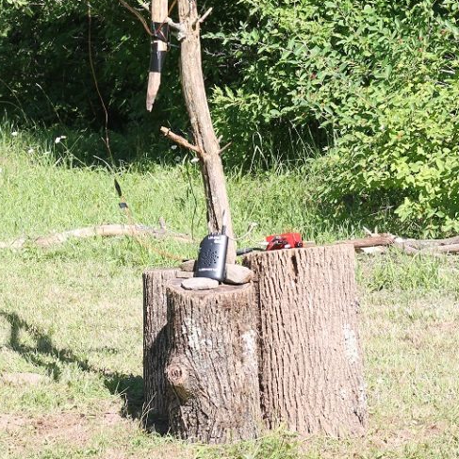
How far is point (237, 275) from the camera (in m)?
8.33
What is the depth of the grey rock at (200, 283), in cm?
828.9
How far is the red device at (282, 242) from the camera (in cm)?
858.6
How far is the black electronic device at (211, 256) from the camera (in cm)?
835.2
